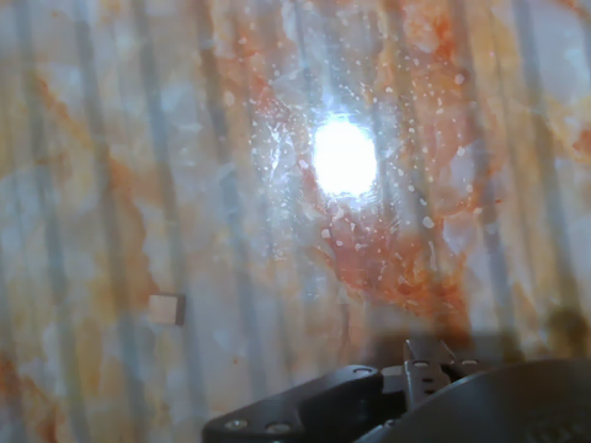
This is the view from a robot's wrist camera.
How far from the camera would you say the point at (314, 135) is? Use cm.
40.5 cm
How far is the point at (413, 309) away from the point at (314, 135)? Use cm.
14.4 cm
Give me the depth of the point at (143, 154). Use cm.
41.9 cm
Could you estimate how far the point at (374, 337) is from the camera? Use cm.
39.6 cm
What distance separates the point at (143, 154) from the point at (374, 337)? Use cm.
21.6 cm
Where along the depth axis is the point at (213, 389), counting from the camera? Use cm.
40.9 cm
Checking: how far is the point at (213, 389) from the point at (48, 83)? Use cm.
25.7 cm
